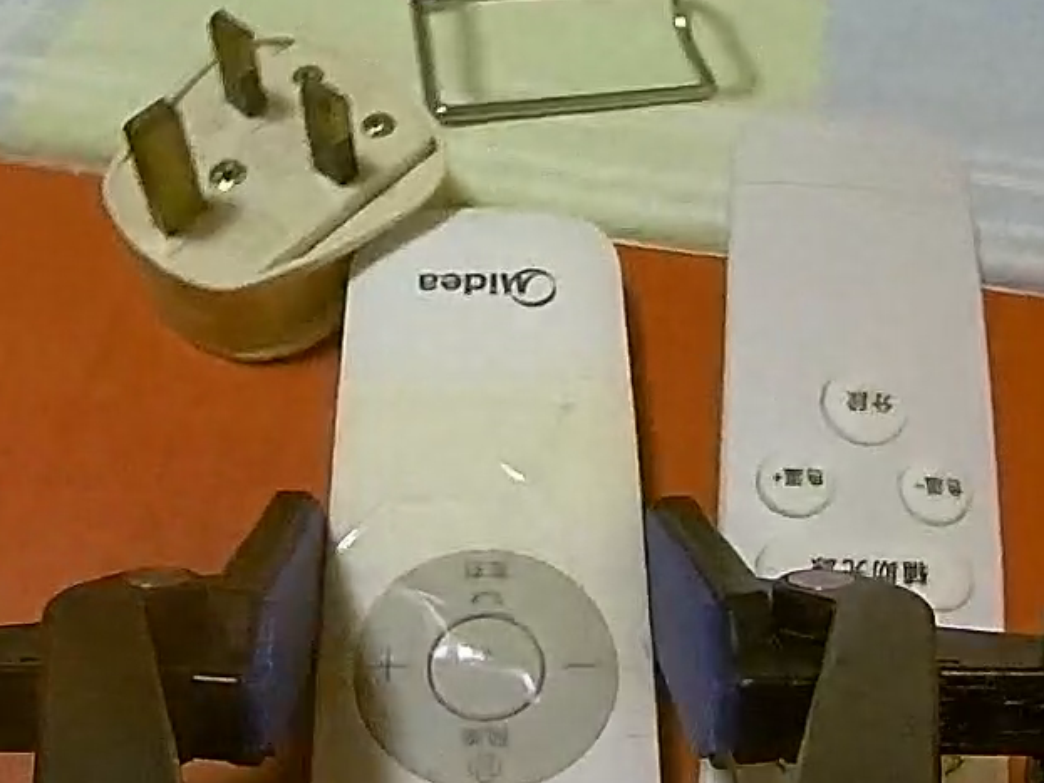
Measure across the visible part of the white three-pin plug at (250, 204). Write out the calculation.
Actual span ≈ 4.5 cm
Edges: (161, 315), (344, 88)
Span in pixels = √((344 − 161)² + (315 − 88)²) = 292 px
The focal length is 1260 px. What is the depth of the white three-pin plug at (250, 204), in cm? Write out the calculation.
Depth = focal length × actual span ÷ span in pixels = 1260 × 4.5 ÷ 292 = 19.4 cm
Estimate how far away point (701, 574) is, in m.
0.111
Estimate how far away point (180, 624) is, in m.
0.099
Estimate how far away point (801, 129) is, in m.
0.200
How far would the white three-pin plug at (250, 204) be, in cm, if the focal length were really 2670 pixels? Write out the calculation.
Depth = focal length × actual span ÷ span in pixels = 2670 × 4.5 ÷ 292 = 41.1 cm
